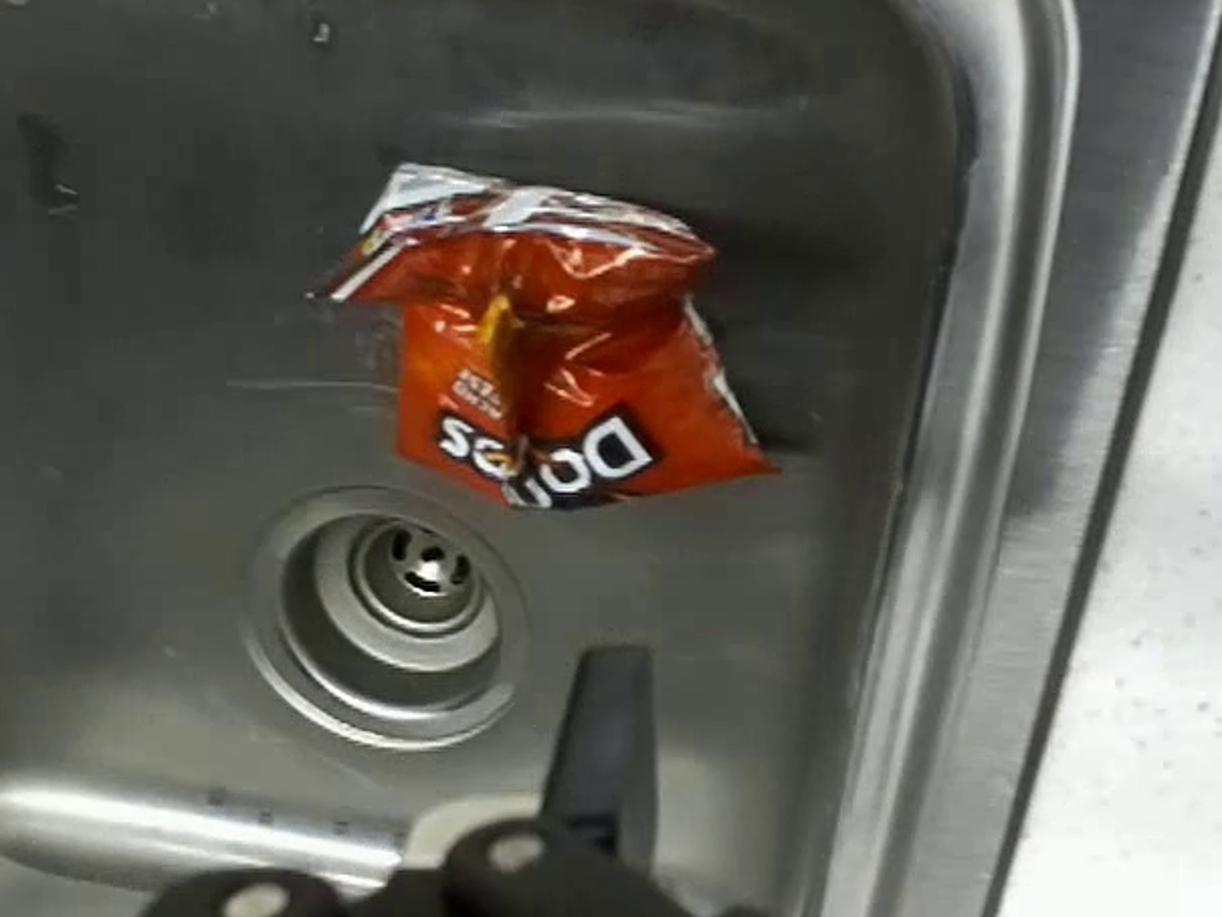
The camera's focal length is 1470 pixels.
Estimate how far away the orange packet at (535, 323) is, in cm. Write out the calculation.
Real span ≈ 10.7 cm
Opposite edges: (497, 180), (584, 506)
Span in the image = √((584 − 497)² + (506 − 180)²) = 337 px
Depth = focal length × real span / span in the image = 1470 × 10.7 / 337 = 46.7 cm
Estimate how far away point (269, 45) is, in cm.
46.1
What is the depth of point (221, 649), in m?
0.581
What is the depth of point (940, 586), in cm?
38.0
